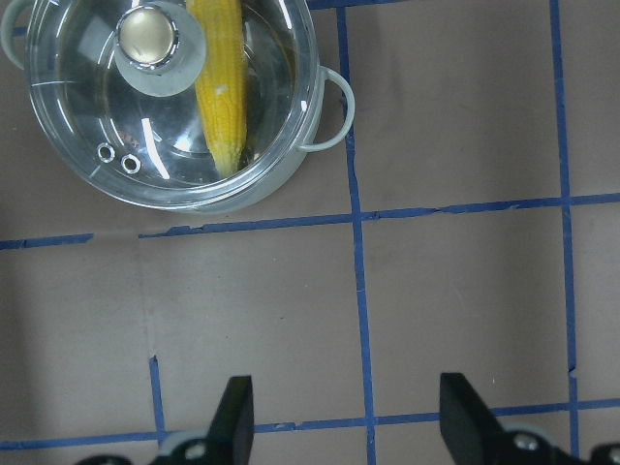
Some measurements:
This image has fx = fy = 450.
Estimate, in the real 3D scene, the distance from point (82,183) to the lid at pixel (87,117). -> 128mm.
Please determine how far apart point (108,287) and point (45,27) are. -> 273mm.
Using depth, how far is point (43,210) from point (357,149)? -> 362mm.
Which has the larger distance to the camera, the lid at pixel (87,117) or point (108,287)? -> Point (108,287).
